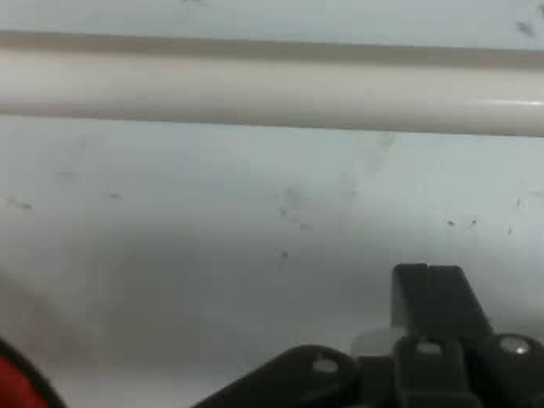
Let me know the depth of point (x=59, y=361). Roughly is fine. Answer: 31 cm
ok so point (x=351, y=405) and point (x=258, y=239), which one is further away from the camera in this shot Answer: point (x=258, y=239)
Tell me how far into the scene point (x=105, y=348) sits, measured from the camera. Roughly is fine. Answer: 31 cm
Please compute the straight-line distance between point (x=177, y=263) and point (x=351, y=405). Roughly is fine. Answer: 19 cm
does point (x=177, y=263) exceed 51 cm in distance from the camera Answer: no
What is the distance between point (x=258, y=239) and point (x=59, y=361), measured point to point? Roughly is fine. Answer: 7 cm
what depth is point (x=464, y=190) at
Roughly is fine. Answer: 32 cm
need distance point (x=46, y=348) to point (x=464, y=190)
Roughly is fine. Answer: 15 cm
